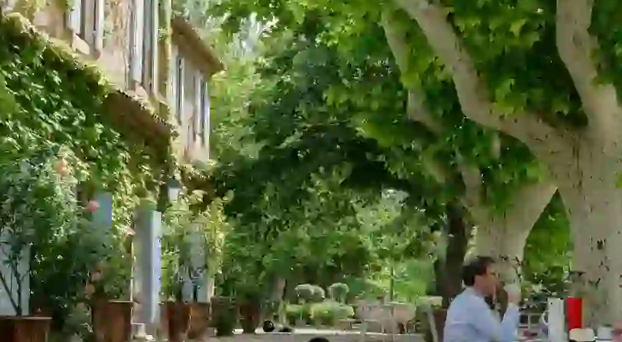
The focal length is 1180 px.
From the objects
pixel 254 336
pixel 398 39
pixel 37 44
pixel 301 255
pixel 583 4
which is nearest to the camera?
pixel 583 4

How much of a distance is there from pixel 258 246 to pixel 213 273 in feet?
24.1

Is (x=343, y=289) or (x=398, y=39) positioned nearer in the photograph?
(x=398, y=39)

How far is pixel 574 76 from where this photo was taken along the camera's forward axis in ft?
33.0

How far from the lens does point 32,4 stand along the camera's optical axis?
16.9 metres

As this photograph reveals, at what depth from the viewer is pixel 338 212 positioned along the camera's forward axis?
25.1 metres

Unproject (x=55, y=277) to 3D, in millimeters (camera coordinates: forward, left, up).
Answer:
(14363, 3124, -1303)

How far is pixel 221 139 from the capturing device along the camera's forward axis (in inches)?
1550

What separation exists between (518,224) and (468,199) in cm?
75

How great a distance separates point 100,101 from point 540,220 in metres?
7.70

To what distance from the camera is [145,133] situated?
24164 millimetres

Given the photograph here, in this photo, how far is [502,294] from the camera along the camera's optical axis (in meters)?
9.74

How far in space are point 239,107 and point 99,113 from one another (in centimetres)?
1685

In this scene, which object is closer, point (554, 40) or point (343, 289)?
point (554, 40)

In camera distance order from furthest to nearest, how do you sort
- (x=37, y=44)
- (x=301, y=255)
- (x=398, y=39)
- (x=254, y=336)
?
(x=301, y=255) → (x=254, y=336) → (x=37, y=44) → (x=398, y=39)

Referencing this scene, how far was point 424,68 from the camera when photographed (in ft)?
39.3

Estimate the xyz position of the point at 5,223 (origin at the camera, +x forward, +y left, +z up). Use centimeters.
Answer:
(1233, 320, -55)

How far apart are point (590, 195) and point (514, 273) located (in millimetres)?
5340

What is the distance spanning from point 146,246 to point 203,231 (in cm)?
121

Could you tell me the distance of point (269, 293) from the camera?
3486 centimetres

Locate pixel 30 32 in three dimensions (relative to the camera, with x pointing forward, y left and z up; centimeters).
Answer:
(1624, 386, 190)

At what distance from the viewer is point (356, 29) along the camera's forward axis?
43.5 ft

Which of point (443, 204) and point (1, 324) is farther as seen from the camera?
point (443, 204)
